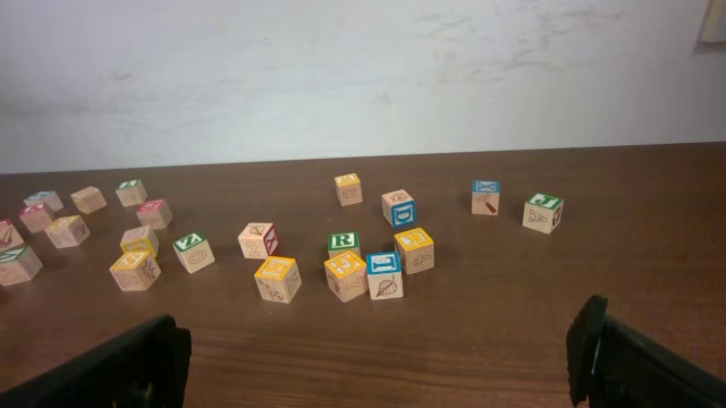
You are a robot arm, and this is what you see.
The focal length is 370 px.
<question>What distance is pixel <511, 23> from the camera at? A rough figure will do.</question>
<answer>about 500 millimeters</answer>
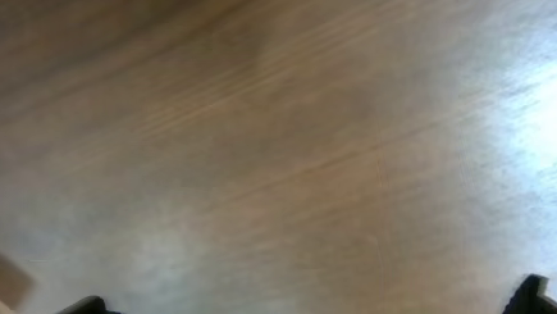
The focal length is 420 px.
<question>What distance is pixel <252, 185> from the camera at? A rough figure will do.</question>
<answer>about 193 millimeters</answer>
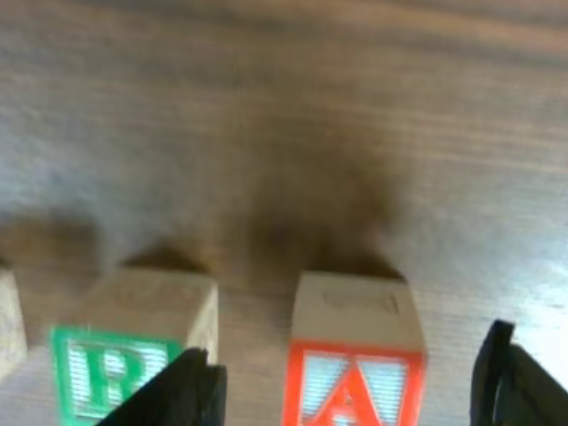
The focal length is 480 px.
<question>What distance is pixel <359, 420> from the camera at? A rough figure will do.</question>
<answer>about 108 millimeters</answer>
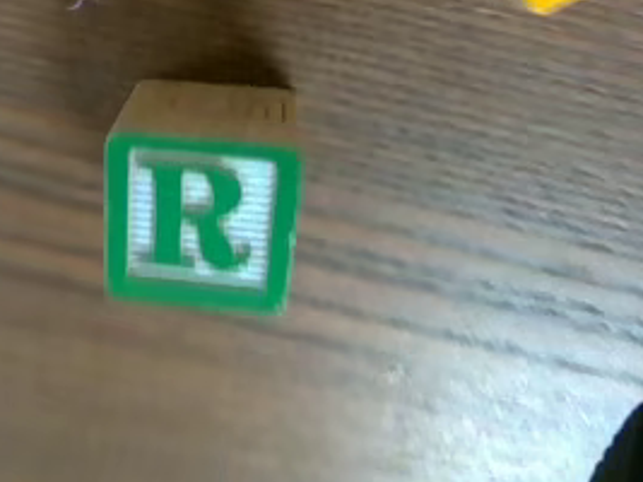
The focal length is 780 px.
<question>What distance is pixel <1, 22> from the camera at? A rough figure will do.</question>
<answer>about 136 millimeters</answer>
